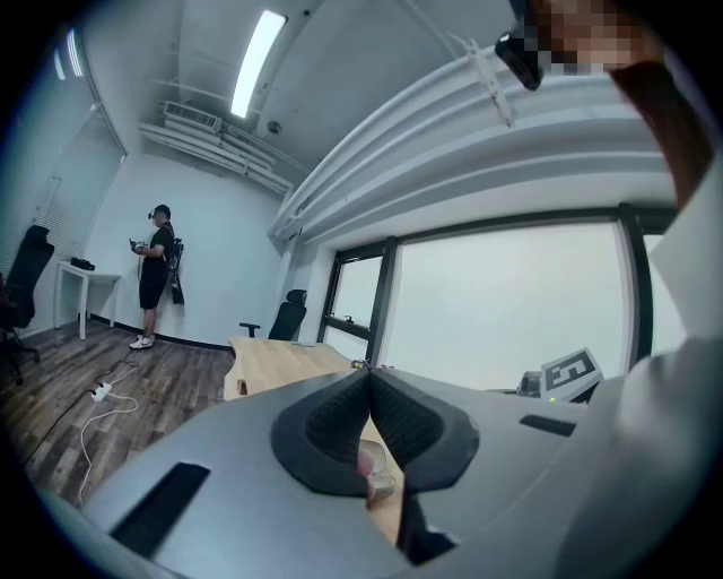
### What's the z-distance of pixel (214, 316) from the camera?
205.3 centimetres

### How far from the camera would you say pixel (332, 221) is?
187.5 centimetres

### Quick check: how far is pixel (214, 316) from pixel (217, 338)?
35.7 centimetres

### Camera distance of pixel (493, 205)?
79.6 centimetres

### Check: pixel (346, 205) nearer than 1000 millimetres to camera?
No

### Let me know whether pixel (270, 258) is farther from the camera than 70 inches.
Yes

